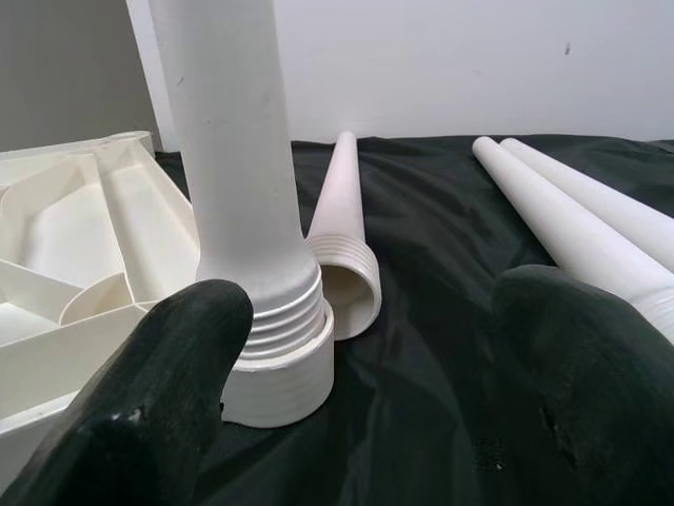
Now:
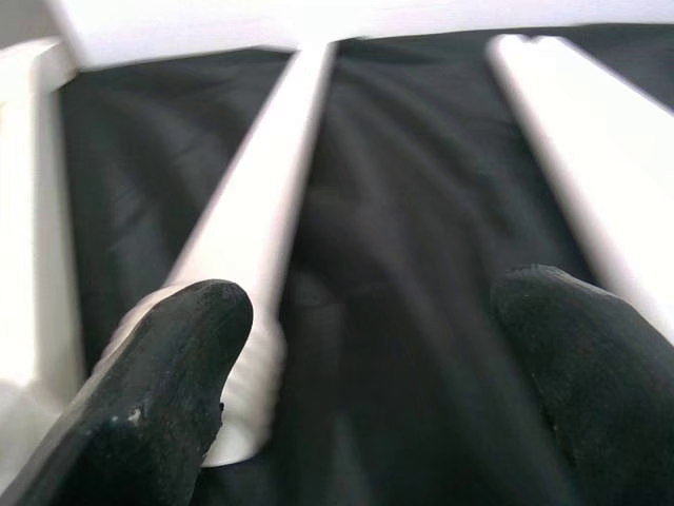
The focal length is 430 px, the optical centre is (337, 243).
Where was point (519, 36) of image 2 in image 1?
[491, 138]
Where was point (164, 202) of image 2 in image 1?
hidden
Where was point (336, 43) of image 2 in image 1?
[358, 140]
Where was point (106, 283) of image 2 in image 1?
hidden
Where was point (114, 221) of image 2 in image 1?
hidden
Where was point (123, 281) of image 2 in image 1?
hidden
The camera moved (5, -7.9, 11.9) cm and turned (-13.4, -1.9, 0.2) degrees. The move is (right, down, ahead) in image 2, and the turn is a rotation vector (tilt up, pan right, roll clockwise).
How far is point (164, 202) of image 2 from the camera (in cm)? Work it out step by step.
Same point in image 1: hidden, so can't triangulate
Estimated depth ≈ 25.2 cm
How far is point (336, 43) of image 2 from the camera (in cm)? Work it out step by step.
Same point in image 1: (358, 140)
Lens distortion: small
Without the rotation = (358, 140) rotated by (13.4, 1.9, -0.2) degrees = (374, 25)
Shift in x = 374 - 336 = 38 px
Pixels from centre = 374 - 337 = 37 px
Depth = (focal length * move right - pixels from centre * move ahead) / shift = (430 * 5 - 37 * 11.9) / 38 = (2150 - 440.3) / 38 = 1709.7 / 38 = 45.0 cm
